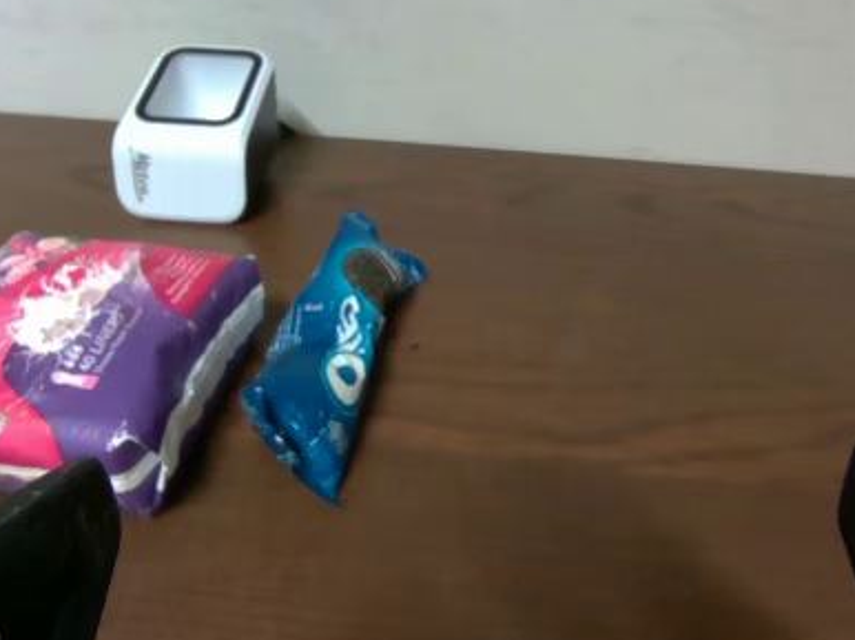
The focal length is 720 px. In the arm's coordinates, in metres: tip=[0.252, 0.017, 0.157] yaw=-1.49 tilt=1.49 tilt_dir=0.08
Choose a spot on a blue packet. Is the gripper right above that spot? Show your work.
Blue packet: pixel (302, 399)
Where the gripper would land: below the picture
Gap right in the picture ~ -0.065 m
Gap up in the picture ~ 0.164 m
Picture right, in the arm's axes = (cos(yaw), sin(yaw)) = (cos(-1.49), sin(-1.49)) = (0.081, -0.997)
Picture up, in the arm's axes = (-sin(yaw), cos(yaw)) = (0.997, 0.081)
Move = gap right * picture right + gap up * picture up = -0.065 * (0.081, -0.997) + 0.164 * (0.997, 0.081) = (0.158, 0.078) m
Target = tip + move = (0.252, 0.017) + (0.158, 0.078) = (0.410, 0.095) m
Distance to move = sqrt(0.158**2 + 0.078**2) = 0.176 m
Lined up (within 0.02 m)? 0.176 >= 0.02, so no
